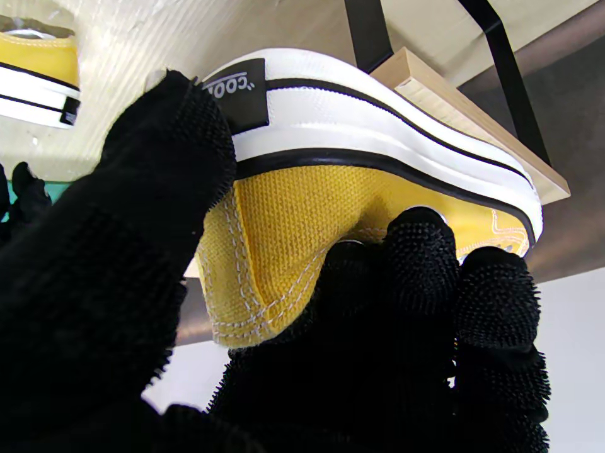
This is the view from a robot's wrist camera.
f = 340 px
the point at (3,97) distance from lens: 24.2 cm.
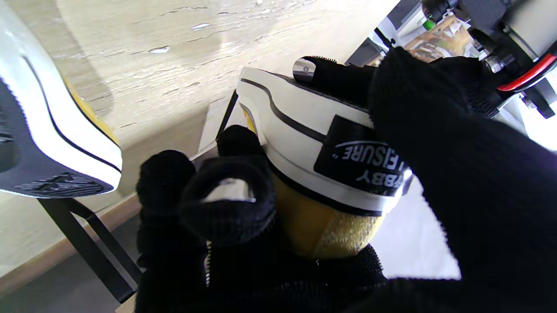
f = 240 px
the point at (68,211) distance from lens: 25.3 cm.
